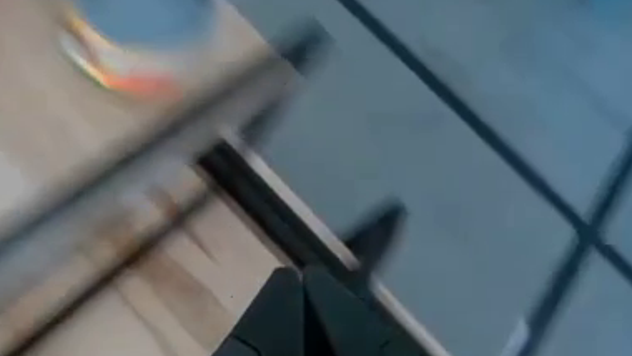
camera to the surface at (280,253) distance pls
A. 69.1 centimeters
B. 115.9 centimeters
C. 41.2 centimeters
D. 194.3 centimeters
C. 41.2 centimeters
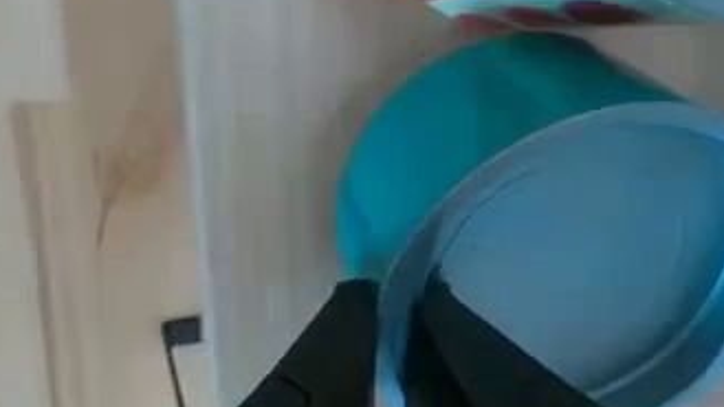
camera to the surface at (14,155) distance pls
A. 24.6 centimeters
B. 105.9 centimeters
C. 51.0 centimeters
A. 24.6 centimeters
